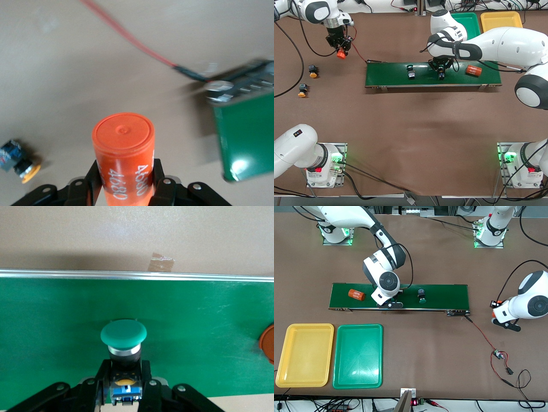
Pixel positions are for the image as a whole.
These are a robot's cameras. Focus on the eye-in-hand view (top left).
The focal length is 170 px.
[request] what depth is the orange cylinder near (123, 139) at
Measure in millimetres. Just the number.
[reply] 114
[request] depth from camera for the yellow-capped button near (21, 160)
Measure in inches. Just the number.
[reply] 12.3
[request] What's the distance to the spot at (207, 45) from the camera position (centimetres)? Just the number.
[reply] 25.2
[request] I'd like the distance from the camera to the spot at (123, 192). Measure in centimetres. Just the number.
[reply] 12.6
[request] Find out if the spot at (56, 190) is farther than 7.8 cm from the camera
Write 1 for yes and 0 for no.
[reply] 1
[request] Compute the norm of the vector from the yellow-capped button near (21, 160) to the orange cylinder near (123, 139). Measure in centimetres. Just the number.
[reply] 30.1
